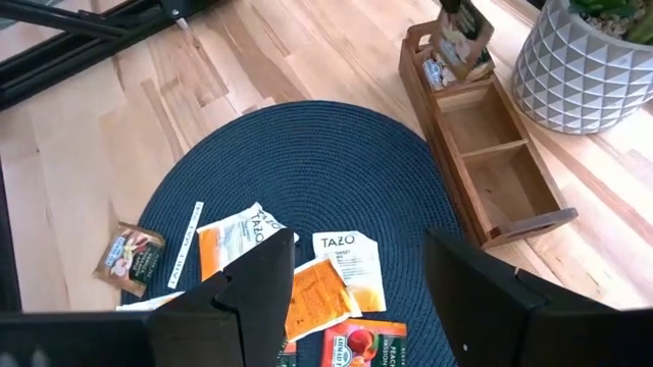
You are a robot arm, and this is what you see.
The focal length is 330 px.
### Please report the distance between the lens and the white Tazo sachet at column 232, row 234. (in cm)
The depth of the white Tazo sachet at column 232, row 234 is 34.9 centimetres.

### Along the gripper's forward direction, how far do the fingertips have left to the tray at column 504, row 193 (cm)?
The fingertips would come level with the tray after a forward move of 21.6 centimetres.

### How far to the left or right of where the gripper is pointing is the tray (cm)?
The side-to-side move that centers the gripper on the tray is 16.4 centimetres right.

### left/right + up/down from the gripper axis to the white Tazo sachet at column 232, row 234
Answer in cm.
To line the gripper up with the white Tazo sachet at column 232, row 234 in its own frame, it should move 11.7 centimetres left and 11.7 centimetres down.

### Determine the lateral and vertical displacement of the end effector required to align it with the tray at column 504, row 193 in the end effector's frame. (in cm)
Aligning the claw with the tray at column 504, row 193 in the gripper's frame takes 16.4 centimetres right and 7.1 centimetres down.

